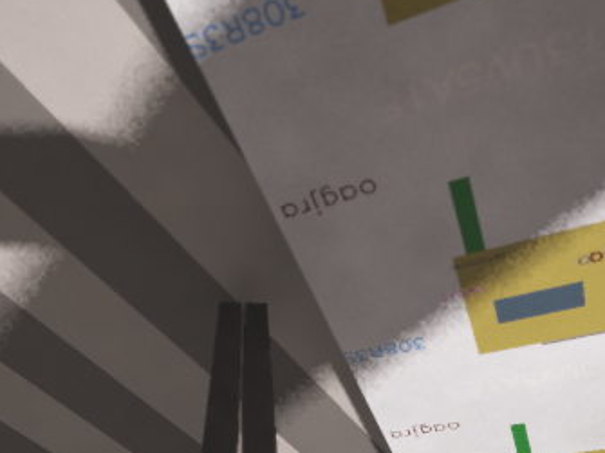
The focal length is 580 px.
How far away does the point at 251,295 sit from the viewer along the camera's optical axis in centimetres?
15.7

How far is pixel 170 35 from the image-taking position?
0.368ft

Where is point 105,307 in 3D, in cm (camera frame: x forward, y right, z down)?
(16.0, -5.6, 2.4)

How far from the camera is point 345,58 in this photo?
0.346 feet

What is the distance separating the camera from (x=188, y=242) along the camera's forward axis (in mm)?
145

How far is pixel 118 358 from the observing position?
175mm

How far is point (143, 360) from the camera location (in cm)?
17.5

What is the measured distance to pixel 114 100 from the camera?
12.1cm

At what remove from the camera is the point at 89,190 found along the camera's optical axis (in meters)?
0.135
